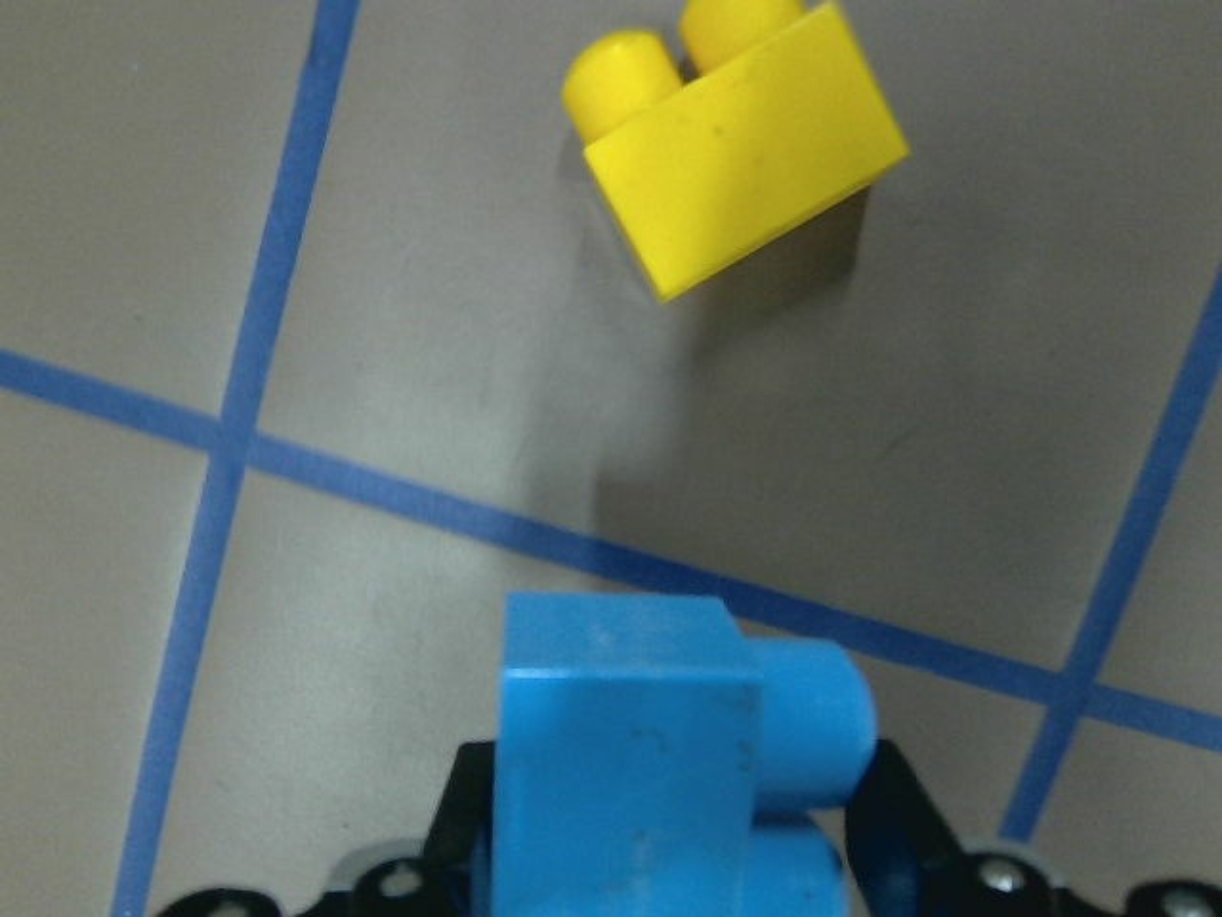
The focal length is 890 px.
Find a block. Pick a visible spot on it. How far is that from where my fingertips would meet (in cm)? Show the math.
Where the fingertips would meet: at (684, 779), depth ≈ 16.0 cm
Block: at (711, 167), depth ≈ 19.7 cm
Forward = object depth - fingertip depth = 19.7 - 16.0 = 3.7 cm
Right of the fingertips ≈ 0.9 cm
Down from the fingertips ≈ -12.3 cm
Distance = sqrt(forward^2 + right^2 + down^2) = sqrt(3.7^2 + 0.9^2 + (-12.3)^2) = 12.9 cm
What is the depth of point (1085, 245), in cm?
22.7
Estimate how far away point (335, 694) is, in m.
0.247
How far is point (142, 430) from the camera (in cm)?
23.7
